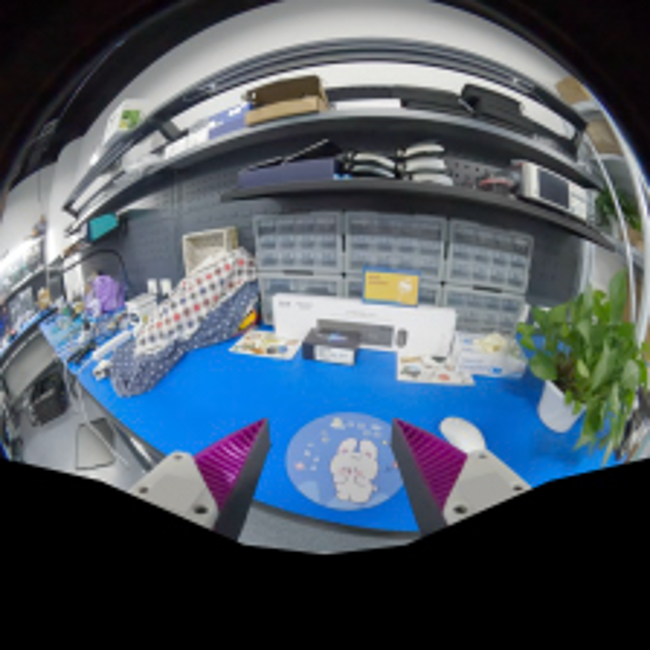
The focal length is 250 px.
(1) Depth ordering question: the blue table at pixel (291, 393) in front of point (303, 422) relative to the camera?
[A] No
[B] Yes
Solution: A
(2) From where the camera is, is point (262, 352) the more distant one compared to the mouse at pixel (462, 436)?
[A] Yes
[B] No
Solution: A
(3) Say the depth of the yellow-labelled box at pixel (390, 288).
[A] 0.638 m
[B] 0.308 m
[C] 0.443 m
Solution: A
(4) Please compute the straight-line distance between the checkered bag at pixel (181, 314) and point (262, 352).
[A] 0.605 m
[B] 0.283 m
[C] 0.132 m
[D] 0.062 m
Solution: B
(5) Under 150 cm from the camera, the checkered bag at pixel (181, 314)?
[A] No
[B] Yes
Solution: B
